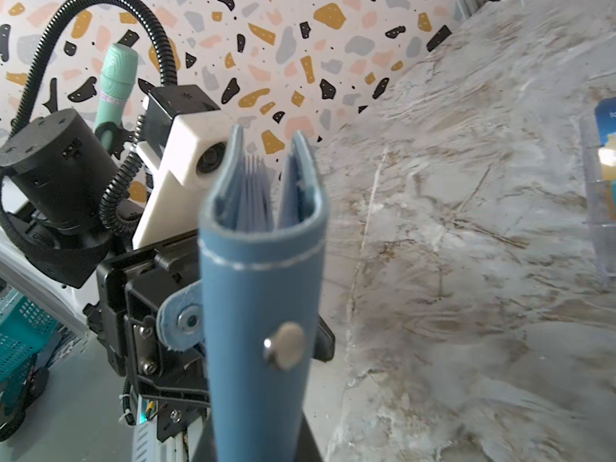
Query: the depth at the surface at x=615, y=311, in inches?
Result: 11.9 inches
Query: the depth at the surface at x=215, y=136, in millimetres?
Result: 168 millimetres
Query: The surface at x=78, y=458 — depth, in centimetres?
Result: 51.0 centimetres
